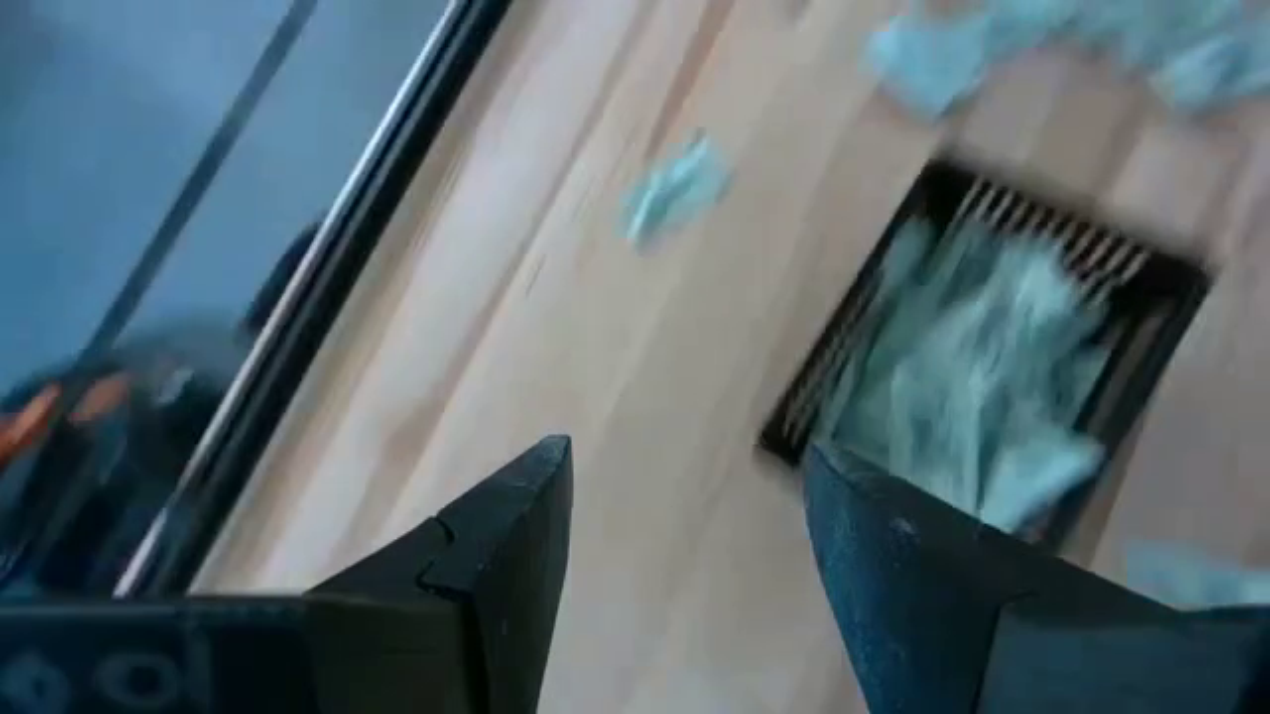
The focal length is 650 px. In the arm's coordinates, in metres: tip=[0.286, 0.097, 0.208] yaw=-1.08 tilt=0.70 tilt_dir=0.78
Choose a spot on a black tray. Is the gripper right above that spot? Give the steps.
Black tray: pixel (1147, 284)
Spot straight below the gripper: (766, 539)
Gap right in the picture ≈ 0.159 m
Gap up in the picture ≈ 0.094 m
Picture right, in the arm's axes = (cos(yaw), sin(yaw)) = (cos(-1.08), sin(-1.08)) = (0.471, -0.882)
Picture up, in the arm's axes = (-sin(yaw), cos(yaw)) = (0.882, 0.471)
Move = gap right × picture right + gap up × picture up = 0.159 × (0.471, -0.882) + 0.094 × (0.882, 0.471) = (0.158, -0.096) m
Target = tip + move = (0.286, 0.097) + (0.158, -0.096) = (0.444, 0.001) m
Length of the move = √(0.158² + (-0.096)²) = 0.185 m
Lined up (within 0.02 m)? 0.185 ≥ 0.02, so no
